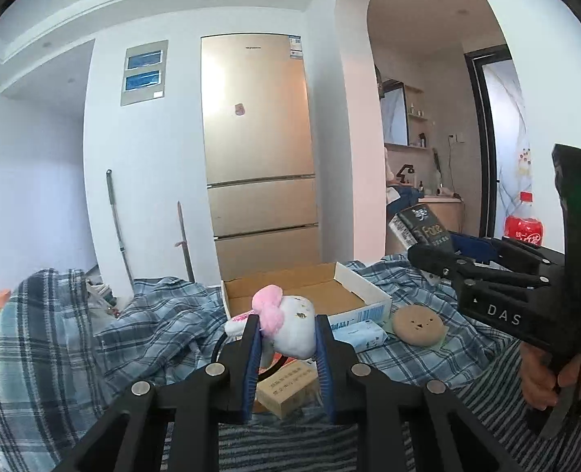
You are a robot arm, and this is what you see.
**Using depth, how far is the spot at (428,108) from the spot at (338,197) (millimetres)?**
1448 mm

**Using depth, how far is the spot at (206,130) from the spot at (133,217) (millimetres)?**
864 mm

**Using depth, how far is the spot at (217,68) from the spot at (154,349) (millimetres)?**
1210 mm

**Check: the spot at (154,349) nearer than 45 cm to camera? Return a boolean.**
true

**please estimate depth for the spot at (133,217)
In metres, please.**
1.449 m

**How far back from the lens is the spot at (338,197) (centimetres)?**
156.2 cm

